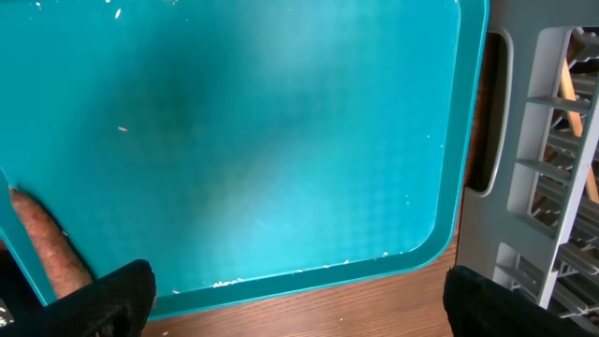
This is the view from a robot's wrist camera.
Query: What's the camera's distance to the teal tray @ (x=262, y=131) (inches)? Tell me briefly.
Result: In this image, the depth of the teal tray @ (x=262, y=131) is roughly 10.3 inches.
Query: What's the camera's distance to point (x=18, y=309) (inches)? Tell me briefly.
Result: In this image, the depth of point (x=18, y=309) is roughly 10.4 inches.
Query: What's the camera's distance to point (x=91, y=189) (inches)? Tell me briefly.
Result: In this image, the depth of point (x=91, y=189) is roughly 10.1 inches.
Query: What's the camera's distance to point (x=47, y=45) (inches)? Tell me briefly.
Result: In this image, the depth of point (x=47, y=45) is roughly 8.3 inches.
